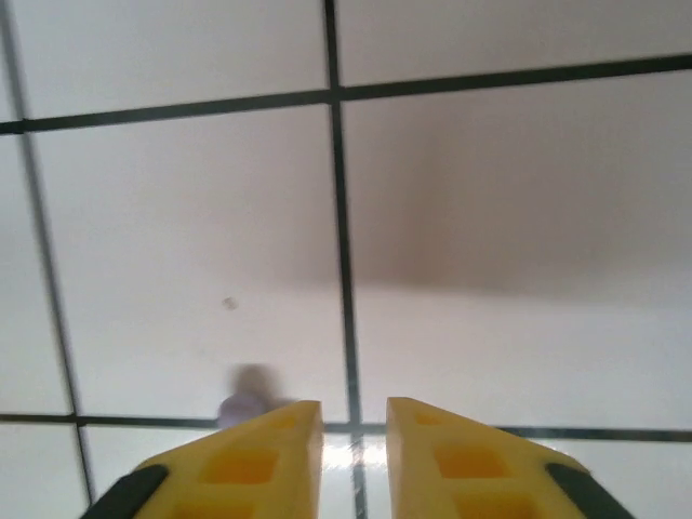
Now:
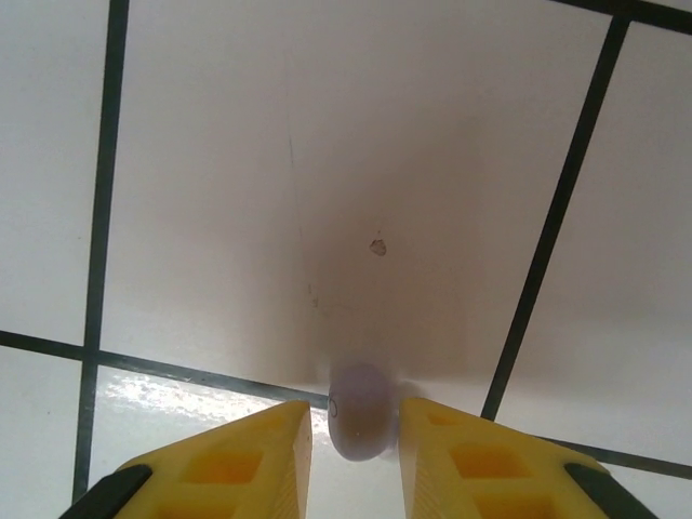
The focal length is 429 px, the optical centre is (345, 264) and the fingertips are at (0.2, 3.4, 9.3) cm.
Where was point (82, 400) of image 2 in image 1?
[83, 456]
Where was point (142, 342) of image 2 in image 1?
[109, 404]
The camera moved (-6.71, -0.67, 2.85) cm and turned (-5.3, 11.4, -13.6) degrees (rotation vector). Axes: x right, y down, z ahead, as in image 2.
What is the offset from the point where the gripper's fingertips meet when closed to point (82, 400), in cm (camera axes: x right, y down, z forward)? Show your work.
In image 1: (83, 456)
Lens distortion: small
With the camera's turn undone = (83, 456) rotated by (5.3, -11.4, 13.6) degrees = (-81, 353)
Disparity in x = -81 - 82 = -163 px
Pixels from centre = -81 - 345 = -426 px
Depth = (focal length * move right - pixels from centre * move ahead) / disparity = (429 * (-6.71) - (-426) * 2.85) / (-163) = (-2878.59 - (-1214.1)) / (-163) = -1664.49 / (-163) = 10.2 cm
Right of the camera = (x - centre x) * depth / focal length = (82 - 345) * 10.2 / 429 = -6.3 cm
Down from the camera = (y - centre y) * depth / focal length = (400 - 264) * 10.2 / 429 = 3.2 cm
Offset = (right, down, depth) - fingertips = (-6.3, 3.2, 10.2) - (0.2, 3.4, 9.3) = (-6.5, -0.2, 0.9) cm
Between the fingers? no
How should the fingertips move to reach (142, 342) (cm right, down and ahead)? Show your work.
In image 1: (109, 404)
Lens distortion: small
With the camera's turn undone = (109, 404) rotated by (5.3, -11.4, 13.6) degrees = (-37, 302)
Disparity in x = -37 - 142 = -179 px
Pixels from centre = -37 - 345 = -382 px
Depth = (focal length * move right - pixels from centre * move ahead) / disparity = (429 * (-6.71) - (-382) * 2.85) / (-179) = (-2878.59 - (-1088.7)) / (-179) = -1789.89 / (-179) = 10.0 cm
Right of the camera = (x - centre x) * depth / focal length = (142 - 345) * 10.0 / 429 = -4.7 cm
Down from the camera = (y - centre y) * depth / focal length = (342 - 264) * 10.0 / 429 = 1.8 cm
Offset = (right, down, depth) - fingertips = (-4.7, 1.8, 10.0) - (0.2, 3.4, 9.3) = (-4.9, -1.6, 0.7) cm
Between the fingers? maybe
